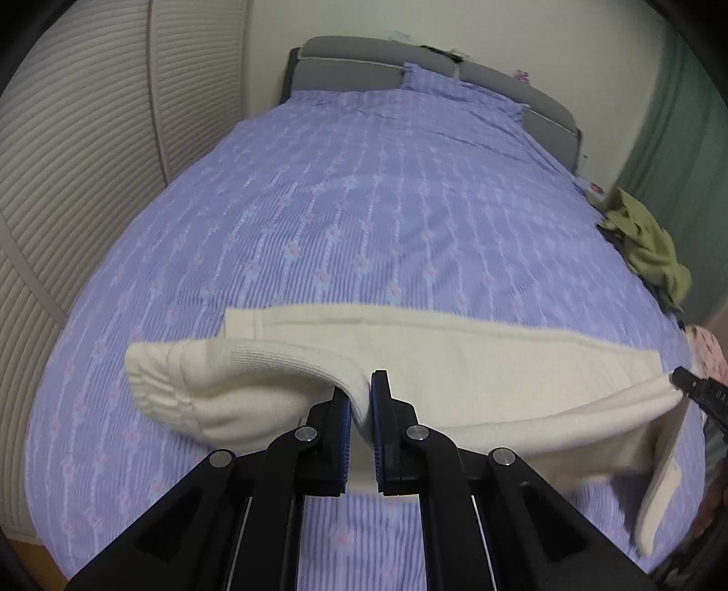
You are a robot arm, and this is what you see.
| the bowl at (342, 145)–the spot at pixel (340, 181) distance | Not visible |
| pixel of the purple patterned cover | (364, 205) |
| the spot at pixel (227, 318) range from camera | 0.30 meters |
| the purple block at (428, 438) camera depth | Not visible |
